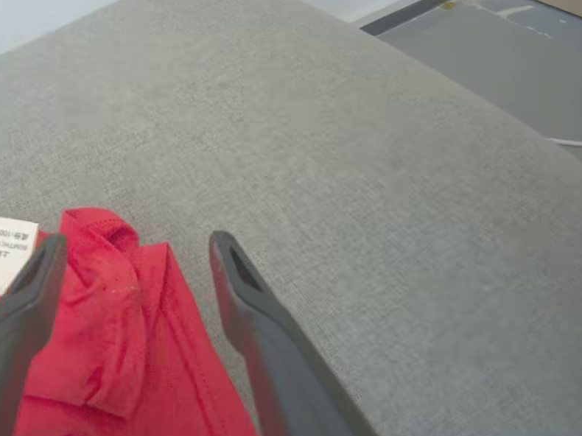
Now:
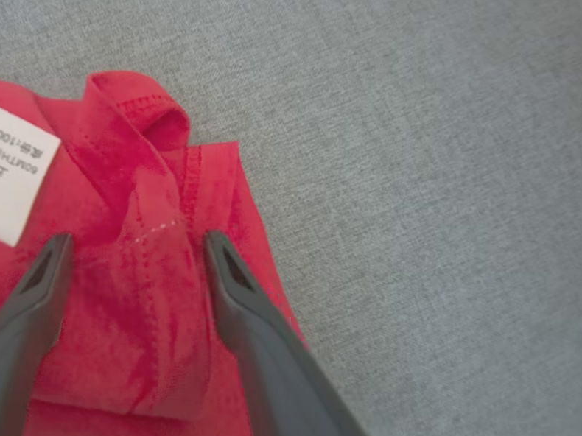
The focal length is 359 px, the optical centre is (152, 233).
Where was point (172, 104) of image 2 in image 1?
[123, 223]
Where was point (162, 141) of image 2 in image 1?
[118, 247]
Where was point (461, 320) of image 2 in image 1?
[359, 352]
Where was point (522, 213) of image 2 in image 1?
[390, 265]
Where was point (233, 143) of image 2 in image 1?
[165, 243]
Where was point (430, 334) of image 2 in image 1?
[335, 366]
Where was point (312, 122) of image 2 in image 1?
[220, 225]
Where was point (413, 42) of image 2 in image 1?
[284, 166]
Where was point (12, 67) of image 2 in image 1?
[25, 216]
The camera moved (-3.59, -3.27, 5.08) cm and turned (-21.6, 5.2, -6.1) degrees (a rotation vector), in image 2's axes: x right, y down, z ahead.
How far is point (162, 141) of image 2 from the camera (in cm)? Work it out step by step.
Match in image 1: (118, 247)
Lens distortion: small
Without the rotation = (118, 247) rotated by (21.6, -5.2, 6.1) degrees = (88, 100)
Parallax in x = 88 - 162 = -74 px
Pixels from centre = 88 - 152 = -64 px
Depth = (focal length × move right - pixels from centre × move ahead) / parallax = (359 × (-3.59) - (-64) × 5.08) / (-74) = (-1288.81 - (-325.12)) / (-74) = -963.69 / (-74) = 13.0 cm
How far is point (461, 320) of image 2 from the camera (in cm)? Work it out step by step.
Match in image 1: (359, 352)
Lens distortion: too large to triangulate
Depth by eye ≈ 12.4 cm
